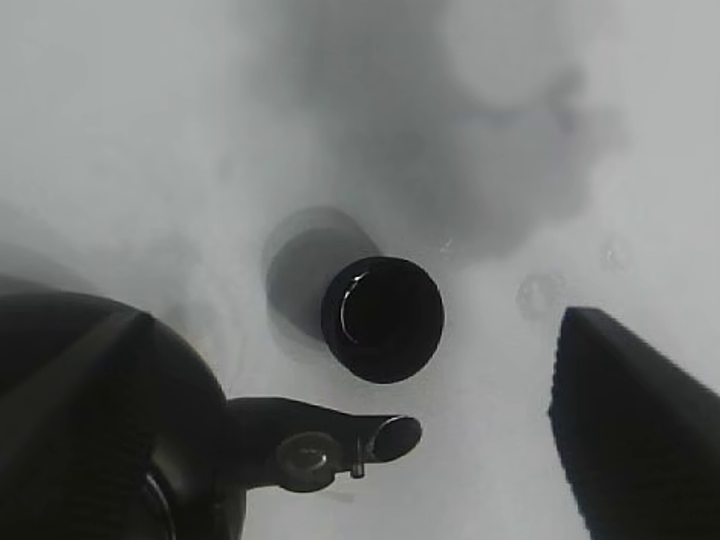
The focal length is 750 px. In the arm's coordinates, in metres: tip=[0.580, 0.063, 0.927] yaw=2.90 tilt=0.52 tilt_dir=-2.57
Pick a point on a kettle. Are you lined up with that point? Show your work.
Kettle: at (51, 429)
Going straight down, the gripper lands at: (155, 242)
Gap right in the image ≈ -0.045 m
Gap up in the image ≈ 0.002 m
Image right, in the arm's axes = (cos(yaw), sin(yaw)) = (cos(2.90), sin(2.90)) = (-0.971, 0.239)
Image up, in the arm's axes = (-sin(yaw), cos(yaw)) = (-0.239, -0.971)
Move = gap right × image right + gap up × image up = -0.045 × (-0.971, 0.239) + 0.002 × (-0.239, -0.971) = (0.043, -0.013) m
Target = tip + move = (0.580, 0.063) + (0.043, -0.013) = (0.623, 0.050) m
Length of the move = √(0.043² + (-0.013)²) = 0.045 m
Lined up (within 0.02 m)? 0.045 ≥ 0.02, so no
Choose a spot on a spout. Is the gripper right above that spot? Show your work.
Spout: at (291, 445)
Going straight down, the gripper lands at: (155, 242)
Gap right in the image ≈ 0.037 m
Gap up in the image ≈ -0.064 m
Image right, in the arm's axes = (cos(yaw), sin(yaw)) = (cos(2.90), sin(2.90)) = (-0.971, 0.239)
Image up, in the arm's axes = (-sin(yaw), cos(yaw)) = (-0.239, -0.971)
Move = gap right × image right + gap up × image up = 0.037 × (-0.971, 0.239) + (-0.064) × (-0.239, -0.971) = (-0.021, 0.071) m
Target = tip + move = (0.580, 0.063) + (-0.021, 0.071) = (0.559, 0.134) m
Length of the move = √((-0.021)² + 0.071²) = 0.074 m
Lined up (within 0.02 m)? 0.074 ≥ 0.02, so no
